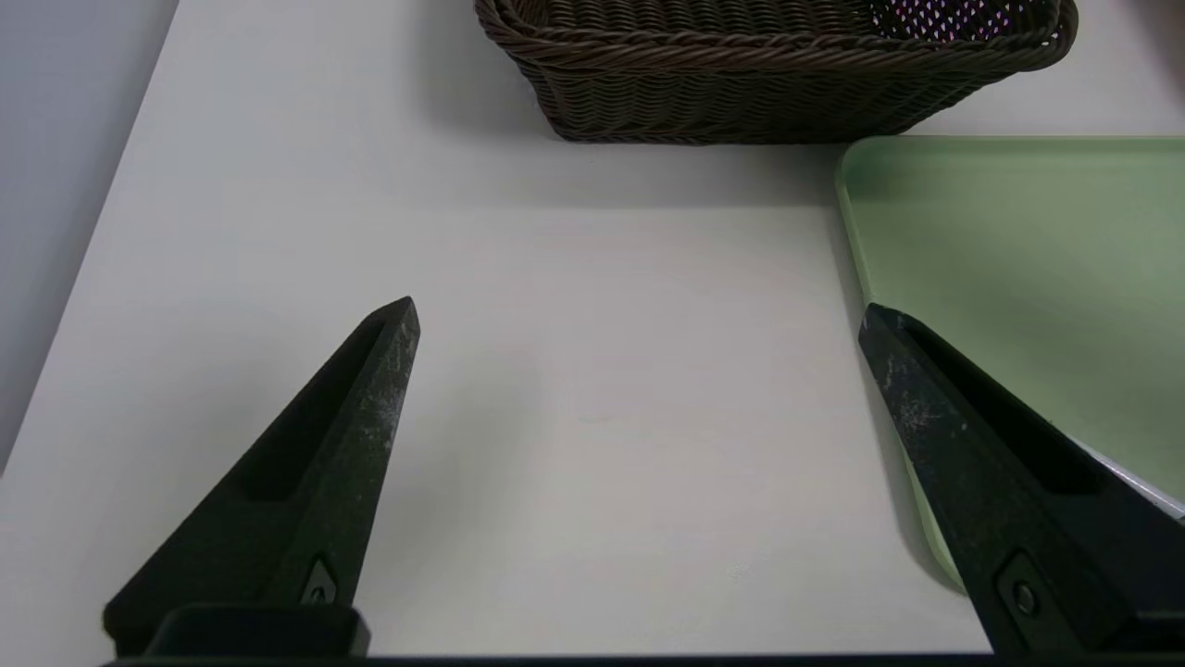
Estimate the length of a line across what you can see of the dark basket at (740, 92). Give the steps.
Physical span ~ 24.4 cm
Opposite edges: (521, 72), (1017, 72)
Span in the image = 1017 - 521 = 496 px
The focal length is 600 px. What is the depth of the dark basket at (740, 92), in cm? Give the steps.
Depth = focal length * physical span / span in the image = 600 * 24.4 / 496 = 29.5 cm
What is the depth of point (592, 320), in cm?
31.9
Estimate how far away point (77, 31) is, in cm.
33.2
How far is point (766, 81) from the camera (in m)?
0.300
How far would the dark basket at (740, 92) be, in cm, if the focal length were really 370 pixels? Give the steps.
Depth = focal length * physical span / span in the image = 370 * 24.4 / 496 = 18.2 cm
